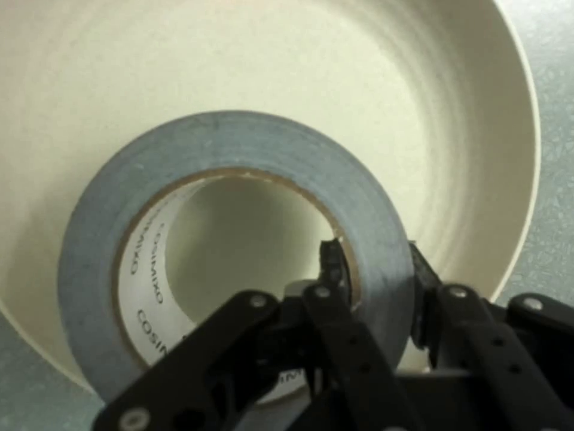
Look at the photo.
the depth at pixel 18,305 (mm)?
205 mm

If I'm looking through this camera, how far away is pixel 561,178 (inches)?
9.2 in

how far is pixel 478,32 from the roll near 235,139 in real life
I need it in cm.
11.9 cm

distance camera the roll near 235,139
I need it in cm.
13.8 cm

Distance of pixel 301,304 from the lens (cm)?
12.9 cm

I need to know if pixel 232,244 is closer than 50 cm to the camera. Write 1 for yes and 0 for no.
1

